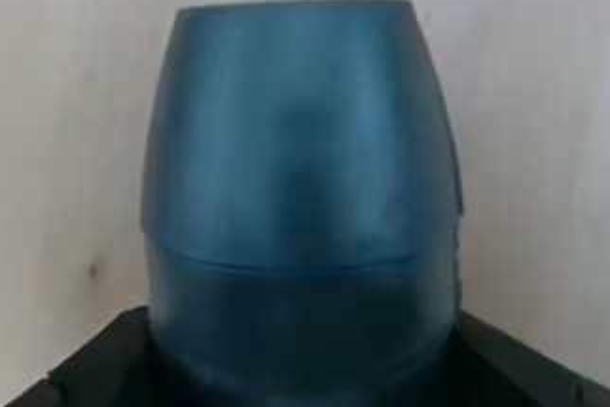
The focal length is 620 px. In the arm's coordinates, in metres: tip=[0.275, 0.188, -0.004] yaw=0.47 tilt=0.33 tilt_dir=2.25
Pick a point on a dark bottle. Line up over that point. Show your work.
Dark bottle: pixel (302, 250)
Where the gripper would land: (296, 323)
Gap right in the picture: about 0.000 m
Gap up in the picture: about 0.016 m
Picture right, in the arm's axes = (cos(yaw), sin(yaw)) = (cos(0.47), sin(0.47)) = (0.892, 0.453)
Picture up, in the arm's axes = (-sin(yaw), cos(yaw)) = (-0.453, 0.892)
Move = gap right * picture right + gap up * picture up = 0.000 * (0.892, 0.453) + 0.016 * (-0.453, 0.892) = (-0.007, 0.014) m
Goal = tip + move = (0.275, 0.188) + (-0.007, 0.014) = (0.268, 0.202) m
Length of the move = sqrt((-0.007)^2 + 0.014^2) = 0.016 m
Lined up before the move (within 0.02 m)? 0.016 < 0.02, so yes
